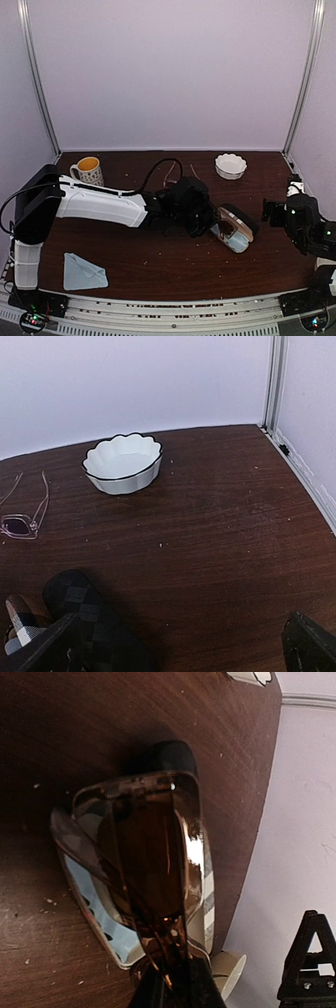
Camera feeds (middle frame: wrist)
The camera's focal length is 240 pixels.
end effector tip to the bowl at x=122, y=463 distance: 37.4 cm
